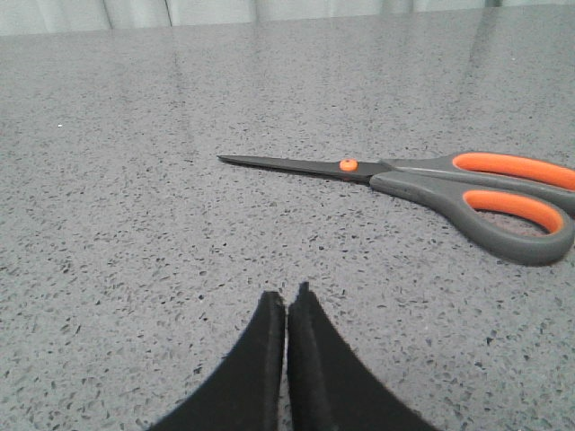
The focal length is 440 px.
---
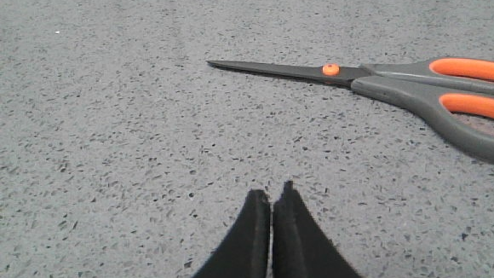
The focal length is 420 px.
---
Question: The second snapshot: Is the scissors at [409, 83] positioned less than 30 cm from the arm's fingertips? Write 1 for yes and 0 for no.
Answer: 1

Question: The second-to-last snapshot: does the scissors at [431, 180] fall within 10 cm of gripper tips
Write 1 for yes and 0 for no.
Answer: 0

